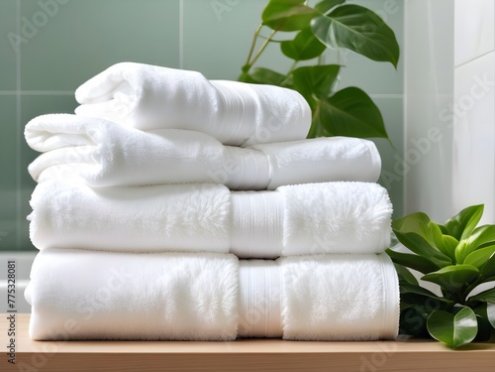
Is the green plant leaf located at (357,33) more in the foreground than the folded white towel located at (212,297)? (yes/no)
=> no
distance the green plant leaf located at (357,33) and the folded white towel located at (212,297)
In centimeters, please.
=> Around 50.1 cm.
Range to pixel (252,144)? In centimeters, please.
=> Roughly 103.5 cm.
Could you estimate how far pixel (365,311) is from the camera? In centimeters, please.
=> Close to 94.1 cm.
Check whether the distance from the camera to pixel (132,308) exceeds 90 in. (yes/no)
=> no
